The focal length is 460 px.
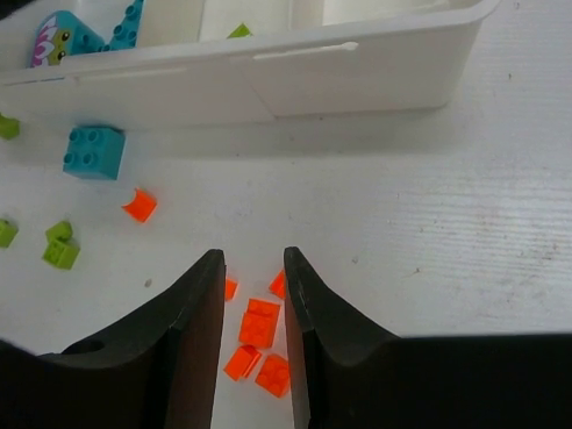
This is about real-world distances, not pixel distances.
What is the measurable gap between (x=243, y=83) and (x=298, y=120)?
2.33 inches

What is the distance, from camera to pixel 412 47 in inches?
7.39

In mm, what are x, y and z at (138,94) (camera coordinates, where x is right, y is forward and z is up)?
(-82, 249, 66)

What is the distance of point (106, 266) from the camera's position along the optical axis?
0.30 meters

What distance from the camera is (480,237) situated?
0.24 meters

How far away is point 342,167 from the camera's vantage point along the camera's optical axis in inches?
10.47

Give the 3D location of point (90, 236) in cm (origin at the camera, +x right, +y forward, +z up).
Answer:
(-13.3, 30.8, -1.5)

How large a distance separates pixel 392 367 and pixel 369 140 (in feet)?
0.79

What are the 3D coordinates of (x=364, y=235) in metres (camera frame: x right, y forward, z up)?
(0.043, 0.254, -0.011)

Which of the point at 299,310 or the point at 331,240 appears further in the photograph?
the point at 331,240

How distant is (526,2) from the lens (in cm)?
25.6

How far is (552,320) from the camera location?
21.9 centimetres

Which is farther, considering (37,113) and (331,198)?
(37,113)

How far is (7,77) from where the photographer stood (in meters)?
0.24

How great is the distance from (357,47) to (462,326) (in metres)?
0.14

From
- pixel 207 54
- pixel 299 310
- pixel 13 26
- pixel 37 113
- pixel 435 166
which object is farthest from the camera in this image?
pixel 13 26

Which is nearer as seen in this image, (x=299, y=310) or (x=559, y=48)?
(x=299, y=310)

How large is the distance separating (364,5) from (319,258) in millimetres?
159

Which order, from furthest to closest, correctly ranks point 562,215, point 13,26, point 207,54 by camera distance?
1. point 13,26
2. point 562,215
3. point 207,54

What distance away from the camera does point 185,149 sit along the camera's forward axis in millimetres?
301

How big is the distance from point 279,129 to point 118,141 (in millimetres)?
114

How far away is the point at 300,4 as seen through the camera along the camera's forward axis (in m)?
0.23

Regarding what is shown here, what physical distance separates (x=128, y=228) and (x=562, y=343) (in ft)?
0.96
